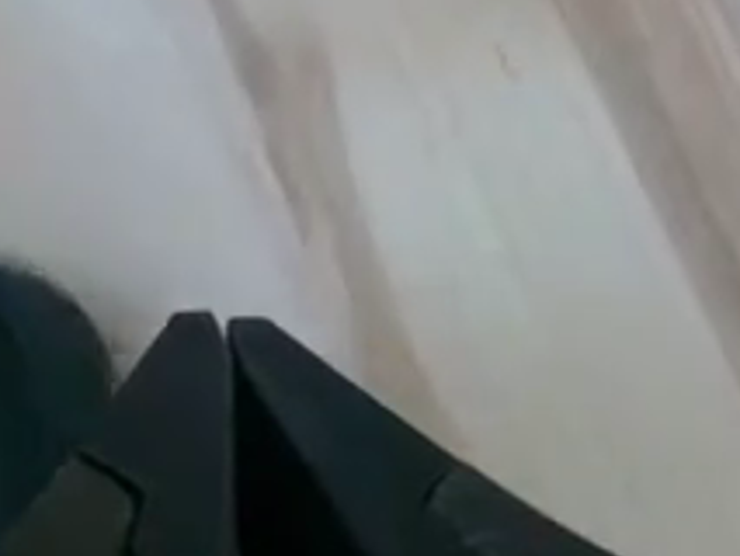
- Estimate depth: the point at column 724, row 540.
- 16.0 cm
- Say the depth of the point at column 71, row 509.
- 6.7 cm
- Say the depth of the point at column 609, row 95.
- 16.8 cm
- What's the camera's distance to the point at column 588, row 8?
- 17.0 cm
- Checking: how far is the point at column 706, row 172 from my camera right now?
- 16.6 cm
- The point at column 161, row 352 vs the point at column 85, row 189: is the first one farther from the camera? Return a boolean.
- False
